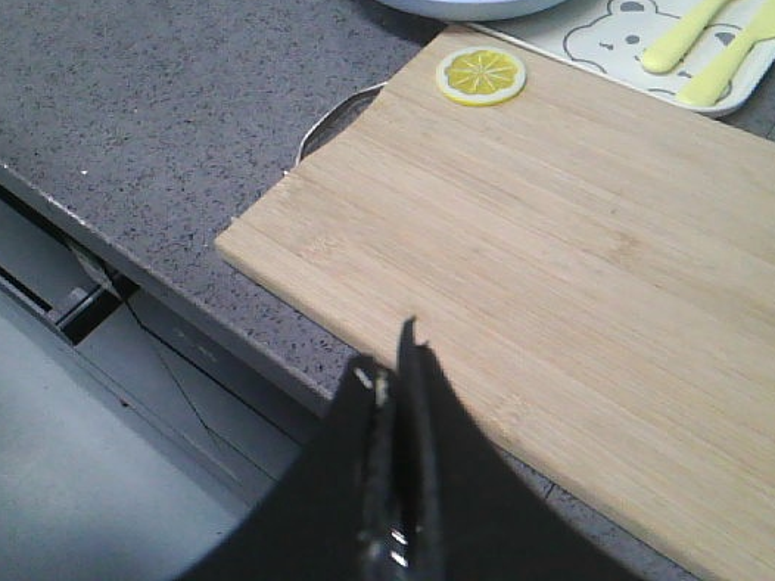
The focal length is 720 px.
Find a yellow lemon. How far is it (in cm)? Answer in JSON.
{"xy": [475, 75], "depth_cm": 46.9}
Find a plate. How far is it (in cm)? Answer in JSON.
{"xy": [464, 2], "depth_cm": 48.1}
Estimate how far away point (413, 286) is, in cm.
37.3
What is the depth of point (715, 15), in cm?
51.2
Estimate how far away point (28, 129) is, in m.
0.50
